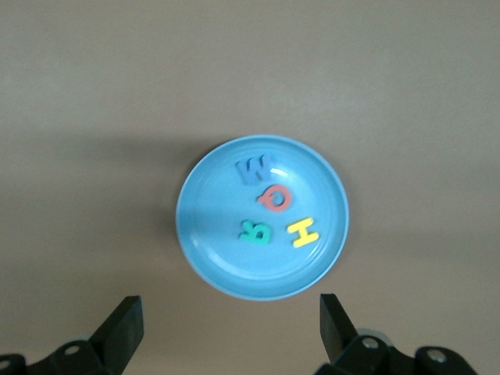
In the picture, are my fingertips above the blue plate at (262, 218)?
No

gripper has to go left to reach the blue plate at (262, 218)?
No

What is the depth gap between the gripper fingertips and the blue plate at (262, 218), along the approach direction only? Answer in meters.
0.204 meters

